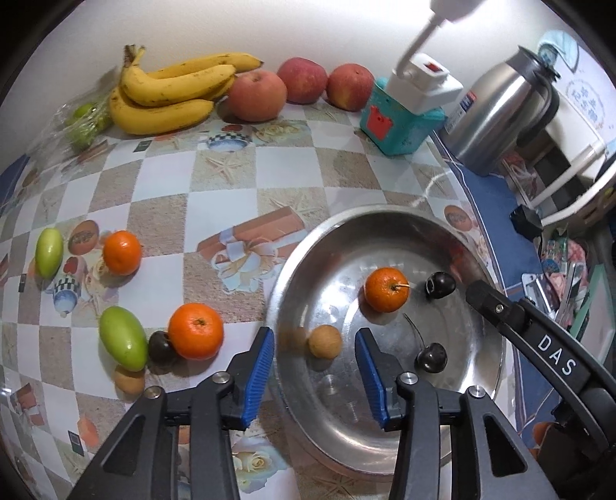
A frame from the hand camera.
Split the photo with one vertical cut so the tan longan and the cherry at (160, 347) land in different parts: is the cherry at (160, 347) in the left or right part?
left

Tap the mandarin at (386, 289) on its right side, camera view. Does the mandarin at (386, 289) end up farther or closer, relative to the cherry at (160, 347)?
closer

